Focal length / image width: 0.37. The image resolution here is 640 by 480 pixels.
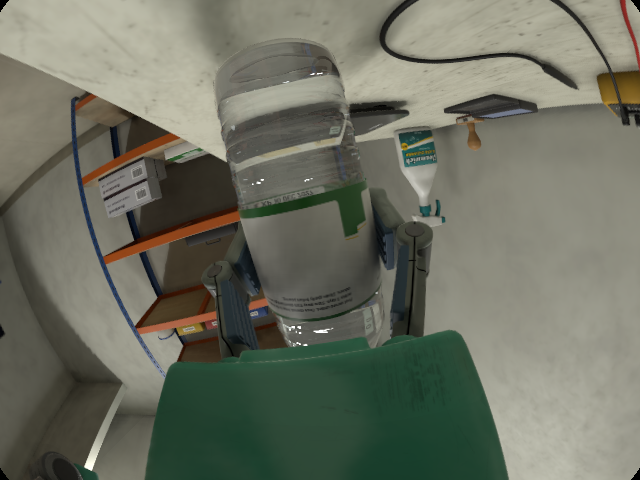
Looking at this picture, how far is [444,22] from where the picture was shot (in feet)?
0.239

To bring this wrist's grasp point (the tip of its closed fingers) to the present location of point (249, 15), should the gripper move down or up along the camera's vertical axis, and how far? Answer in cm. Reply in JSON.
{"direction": "up", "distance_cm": 8.0}

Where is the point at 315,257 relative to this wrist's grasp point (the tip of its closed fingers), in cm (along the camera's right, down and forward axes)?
(0.2, 1.3, -4.2)

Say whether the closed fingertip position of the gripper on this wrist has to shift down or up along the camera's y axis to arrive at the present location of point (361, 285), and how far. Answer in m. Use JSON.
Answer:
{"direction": "down", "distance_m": 0.025}

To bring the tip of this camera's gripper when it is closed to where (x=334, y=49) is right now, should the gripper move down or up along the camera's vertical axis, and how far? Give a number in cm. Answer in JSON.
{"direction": "up", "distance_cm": 10.2}

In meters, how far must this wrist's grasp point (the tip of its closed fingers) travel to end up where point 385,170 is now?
0.994

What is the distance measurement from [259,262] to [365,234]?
1.76 inches

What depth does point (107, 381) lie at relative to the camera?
1.407 metres

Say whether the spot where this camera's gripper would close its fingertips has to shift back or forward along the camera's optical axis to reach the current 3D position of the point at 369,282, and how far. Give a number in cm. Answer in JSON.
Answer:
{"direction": "back", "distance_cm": 2.9}

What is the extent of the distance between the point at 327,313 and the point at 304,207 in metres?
0.043

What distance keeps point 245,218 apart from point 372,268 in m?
0.057

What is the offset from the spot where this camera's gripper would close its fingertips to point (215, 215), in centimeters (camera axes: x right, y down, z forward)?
(-63.8, -14.4, 122.5)

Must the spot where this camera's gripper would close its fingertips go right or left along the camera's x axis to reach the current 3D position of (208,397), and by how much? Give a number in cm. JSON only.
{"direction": "left", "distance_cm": 2.0}

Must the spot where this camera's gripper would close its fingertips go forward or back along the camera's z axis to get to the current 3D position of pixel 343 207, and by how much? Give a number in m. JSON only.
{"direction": "back", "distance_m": 0.043}

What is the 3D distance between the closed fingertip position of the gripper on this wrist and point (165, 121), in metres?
0.140

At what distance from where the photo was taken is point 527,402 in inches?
15.45

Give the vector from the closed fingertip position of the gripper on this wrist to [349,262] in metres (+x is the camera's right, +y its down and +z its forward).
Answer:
(0.014, 0.015, -0.038)

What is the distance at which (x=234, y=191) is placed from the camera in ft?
4.467

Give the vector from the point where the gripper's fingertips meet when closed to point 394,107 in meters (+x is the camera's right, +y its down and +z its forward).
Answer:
(0.099, -0.163, 0.134)

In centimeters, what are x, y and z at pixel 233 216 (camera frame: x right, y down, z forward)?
(-36.8, -10.0, 96.0)
